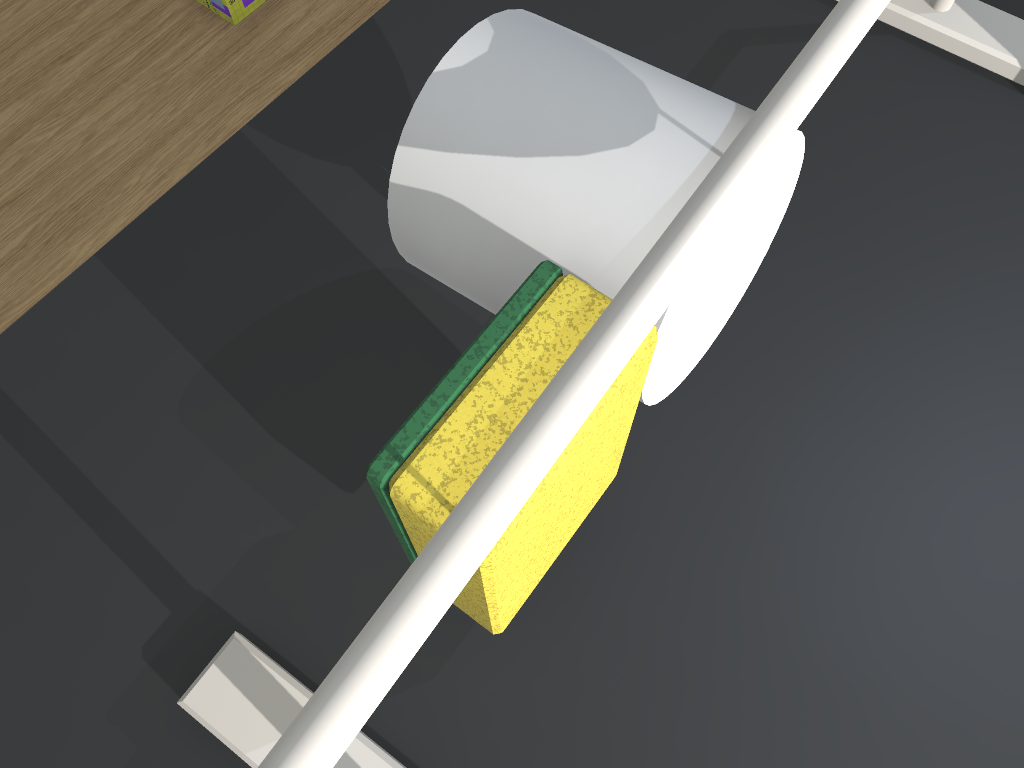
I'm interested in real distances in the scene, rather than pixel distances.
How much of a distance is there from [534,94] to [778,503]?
0.629 feet

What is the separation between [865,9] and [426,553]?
0.17 m

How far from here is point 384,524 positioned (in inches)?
13.34

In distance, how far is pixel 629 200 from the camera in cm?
21.9

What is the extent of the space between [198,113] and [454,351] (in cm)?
133.0

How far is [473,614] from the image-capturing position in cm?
27.6

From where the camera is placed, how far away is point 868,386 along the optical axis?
36.0cm

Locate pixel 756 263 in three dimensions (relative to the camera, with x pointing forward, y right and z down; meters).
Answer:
(0.284, 0.080, -0.040)

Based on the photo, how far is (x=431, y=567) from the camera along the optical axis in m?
0.16

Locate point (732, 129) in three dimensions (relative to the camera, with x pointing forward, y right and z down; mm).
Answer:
(223, 57, -66)

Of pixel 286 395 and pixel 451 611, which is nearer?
pixel 451 611

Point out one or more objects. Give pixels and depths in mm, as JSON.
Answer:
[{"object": "sponge", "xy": [485, 420], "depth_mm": 201}]

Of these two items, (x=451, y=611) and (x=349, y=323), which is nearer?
(x=451, y=611)

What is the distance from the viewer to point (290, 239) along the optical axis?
0.39 meters

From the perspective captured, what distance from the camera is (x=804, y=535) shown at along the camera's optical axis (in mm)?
334

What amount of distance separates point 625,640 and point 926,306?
0.20m

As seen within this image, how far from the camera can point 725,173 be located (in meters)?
0.19

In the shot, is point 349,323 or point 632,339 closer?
point 632,339
